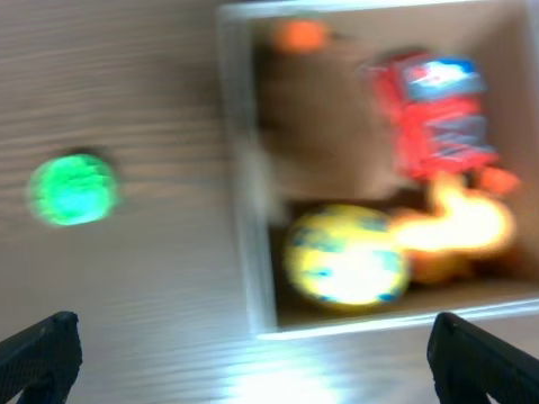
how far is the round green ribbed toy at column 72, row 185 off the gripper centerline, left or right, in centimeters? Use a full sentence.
Lining my fingers up with the round green ribbed toy at column 72, row 185 takes a sideways move of 13.0 cm to the left.
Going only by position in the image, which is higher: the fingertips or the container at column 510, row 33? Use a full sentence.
In the image, the container at column 510, row 33 appears higher than the fingertips.
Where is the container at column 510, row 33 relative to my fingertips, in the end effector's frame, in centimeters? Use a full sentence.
The TCP reaches the container at column 510, row 33 after a tool-frame translation of 17.0 cm to the right, 6.8 cm up and 19.0 cm forward.
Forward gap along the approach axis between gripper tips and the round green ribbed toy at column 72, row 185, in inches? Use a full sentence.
For the fingertips to be even with the round green ribbed toy at column 72, row 185, the arm must advance 7.0 in.
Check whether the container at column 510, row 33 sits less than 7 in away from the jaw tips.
no
